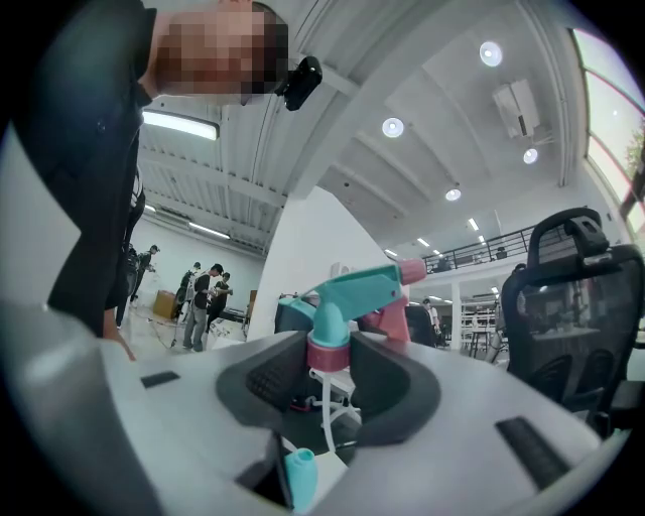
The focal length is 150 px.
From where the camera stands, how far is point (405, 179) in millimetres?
4324

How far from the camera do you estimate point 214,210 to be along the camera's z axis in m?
3.146

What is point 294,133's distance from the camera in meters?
1.386

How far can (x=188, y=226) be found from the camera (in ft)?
11.191

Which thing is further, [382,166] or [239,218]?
[382,166]

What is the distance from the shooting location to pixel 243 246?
4062 mm

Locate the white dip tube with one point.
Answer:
(326, 415)

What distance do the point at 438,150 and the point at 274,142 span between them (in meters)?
4.391

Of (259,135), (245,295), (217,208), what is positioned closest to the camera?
(259,135)

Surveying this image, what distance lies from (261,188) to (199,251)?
3.040 m

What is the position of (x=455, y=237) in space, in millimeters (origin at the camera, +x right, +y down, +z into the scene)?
(4637, -726, 4656)

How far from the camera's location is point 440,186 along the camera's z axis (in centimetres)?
427.7

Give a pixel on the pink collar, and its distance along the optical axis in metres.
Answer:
(330,351), 0.094 metres

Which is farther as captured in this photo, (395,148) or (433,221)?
(433,221)

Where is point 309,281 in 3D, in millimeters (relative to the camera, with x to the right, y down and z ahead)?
(-345, 448, 2728)

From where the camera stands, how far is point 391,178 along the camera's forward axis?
4426 mm

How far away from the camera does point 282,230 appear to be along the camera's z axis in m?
1.831

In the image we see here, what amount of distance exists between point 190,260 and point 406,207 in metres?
7.457

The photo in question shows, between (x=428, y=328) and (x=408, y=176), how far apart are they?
5130mm
